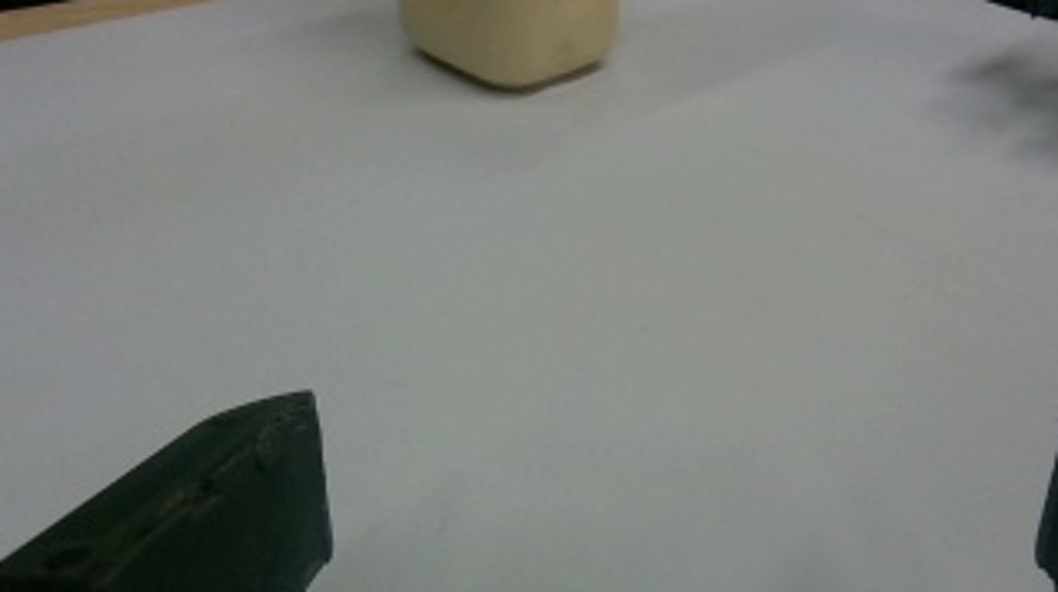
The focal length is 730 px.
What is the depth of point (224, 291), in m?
0.215
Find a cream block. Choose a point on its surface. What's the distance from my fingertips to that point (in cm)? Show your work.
Where the fingertips would meet: pixel (677, 444), depth ≈ 11.4 cm
Cream block: pixel (514, 38), depth ≈ 30.5 cm
Ahead = object depth - fingertip depth = 30.5 - 11.4 = 19.1 cm
Right of the fingertips ≈ -5.3 cm
Down from the fingertips ≈ -15.9 cm
Distance = sqrt(ahead^2 + right^2 + down^2) = sqrt(19.1^2 + (-5.3)^2 + (-15.9)^2) = 25.4 cm
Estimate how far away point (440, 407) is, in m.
0.190
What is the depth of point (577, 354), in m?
0.210
